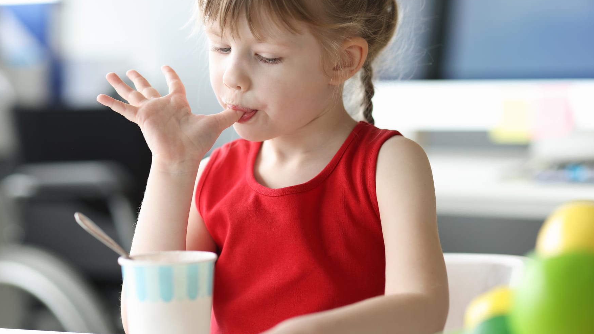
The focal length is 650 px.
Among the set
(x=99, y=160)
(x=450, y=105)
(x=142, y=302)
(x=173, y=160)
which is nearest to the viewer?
(x=142, y=302)

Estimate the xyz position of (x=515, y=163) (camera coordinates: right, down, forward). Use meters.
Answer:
(0.63, -0.01, 1.88)

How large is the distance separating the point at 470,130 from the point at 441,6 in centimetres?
52

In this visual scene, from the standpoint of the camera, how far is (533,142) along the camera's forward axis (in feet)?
6.09

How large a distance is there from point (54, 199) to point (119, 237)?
0.78ft

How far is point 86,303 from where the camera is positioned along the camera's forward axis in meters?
1.75

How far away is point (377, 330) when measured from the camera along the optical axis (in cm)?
51

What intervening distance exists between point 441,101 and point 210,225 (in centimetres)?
112

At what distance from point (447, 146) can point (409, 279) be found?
1701 millimetres

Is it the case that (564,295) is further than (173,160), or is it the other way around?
(173,160)

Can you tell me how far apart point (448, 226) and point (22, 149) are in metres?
1.36

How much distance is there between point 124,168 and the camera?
2.15 meters

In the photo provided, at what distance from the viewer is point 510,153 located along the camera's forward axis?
215cm

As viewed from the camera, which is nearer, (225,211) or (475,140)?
(225,211)

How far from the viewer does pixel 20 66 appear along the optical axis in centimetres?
306

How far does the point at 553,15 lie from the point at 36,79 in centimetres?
235

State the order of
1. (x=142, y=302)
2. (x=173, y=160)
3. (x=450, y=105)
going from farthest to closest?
(x=450, y=105) > (x=173, y=160) > (x=142, y=302)

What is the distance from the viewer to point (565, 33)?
5.55 ft

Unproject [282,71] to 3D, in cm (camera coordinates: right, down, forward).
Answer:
(-2, -11, 75)

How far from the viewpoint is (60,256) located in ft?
6.43

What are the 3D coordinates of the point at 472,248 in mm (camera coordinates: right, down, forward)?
(519, 242, 1932)

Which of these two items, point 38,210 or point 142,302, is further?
point 38,210

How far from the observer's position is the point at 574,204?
36 cm
